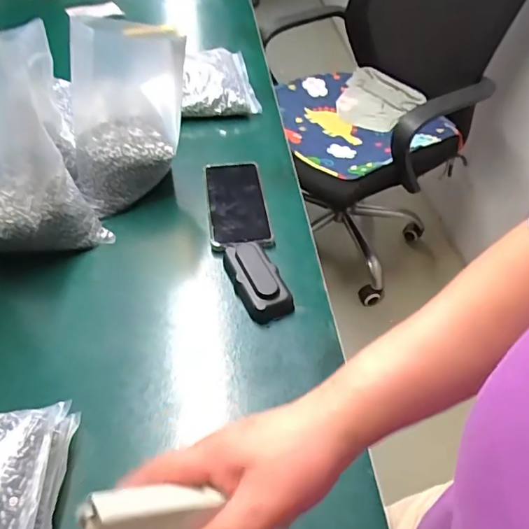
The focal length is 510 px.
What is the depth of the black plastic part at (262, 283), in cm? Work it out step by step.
Edge pixels: (235, 244), (277, 319)
Real size across the view ~ 9.8 cm
Size in the image = sqrt((277 - 235)**2 + (319 - 244)**2) = 86 px
Depth = focal length * real size / size in the image = 510 * 9.8 / 86 = 58.1 cm
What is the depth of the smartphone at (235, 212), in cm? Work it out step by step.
Edge pixels: (235, 163), (242, 242)
Real size across the view ~ 10.5 cm
Size in the image = sqrt((242 - 235)**2 + (242 - 163)**2) = 79 px
Depth = focal length * real size / size in the image = 510 * 10.5 / 79 = 67.8 cm
